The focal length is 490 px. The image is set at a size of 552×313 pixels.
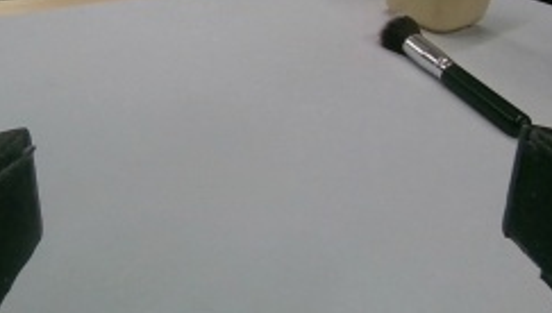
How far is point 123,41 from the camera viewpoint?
0.386 metres

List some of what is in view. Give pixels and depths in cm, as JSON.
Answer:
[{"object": "brush", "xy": [450, 71], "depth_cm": 39.0}]

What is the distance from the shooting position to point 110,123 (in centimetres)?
29.4

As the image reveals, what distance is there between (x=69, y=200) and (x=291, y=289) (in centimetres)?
11.5

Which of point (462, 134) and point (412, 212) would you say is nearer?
point (412, 212)

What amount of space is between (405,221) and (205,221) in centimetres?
10.3

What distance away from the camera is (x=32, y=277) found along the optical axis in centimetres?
20.0

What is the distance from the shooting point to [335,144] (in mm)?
312

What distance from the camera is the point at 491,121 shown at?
359 millimetres

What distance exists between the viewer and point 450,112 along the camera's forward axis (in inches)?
14.43

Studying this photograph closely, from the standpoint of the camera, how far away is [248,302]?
21.0 cm

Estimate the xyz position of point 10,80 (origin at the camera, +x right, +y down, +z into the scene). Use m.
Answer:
(-0.182, -0.052, 0.316)

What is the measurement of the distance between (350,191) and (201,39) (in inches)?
8.12

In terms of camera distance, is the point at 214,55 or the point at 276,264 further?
the point at 214,55

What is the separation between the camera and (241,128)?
0.310 meters

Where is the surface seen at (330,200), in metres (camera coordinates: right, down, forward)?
(0.028, 0.023, 0.268)

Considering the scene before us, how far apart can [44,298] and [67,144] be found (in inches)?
4.12

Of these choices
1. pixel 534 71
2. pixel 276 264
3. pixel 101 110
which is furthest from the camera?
pixel 534 71
